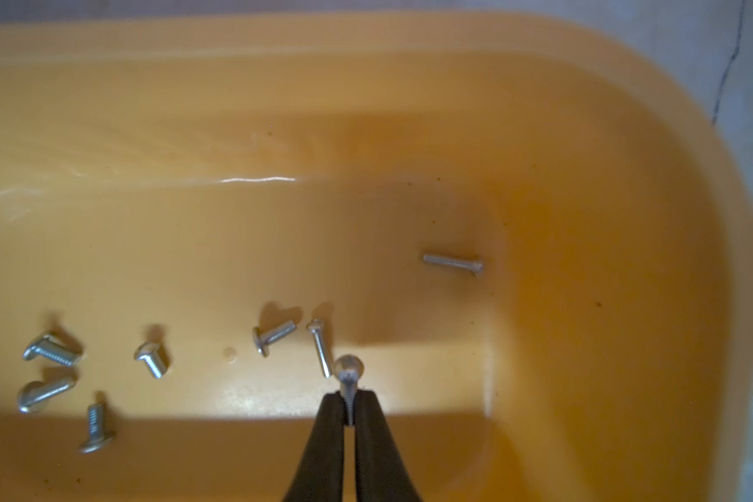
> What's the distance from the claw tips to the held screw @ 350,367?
approximately 0.9 inches
